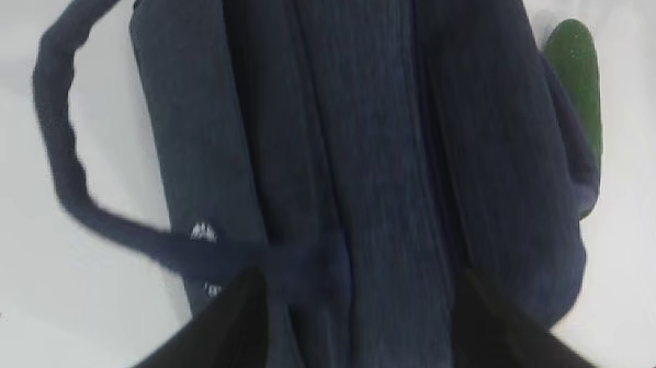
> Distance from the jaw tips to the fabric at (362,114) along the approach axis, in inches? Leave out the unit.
2.4
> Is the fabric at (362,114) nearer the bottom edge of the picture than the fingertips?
No
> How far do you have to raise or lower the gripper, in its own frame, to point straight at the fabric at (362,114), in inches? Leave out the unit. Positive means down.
-1.2
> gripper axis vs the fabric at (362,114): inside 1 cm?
No
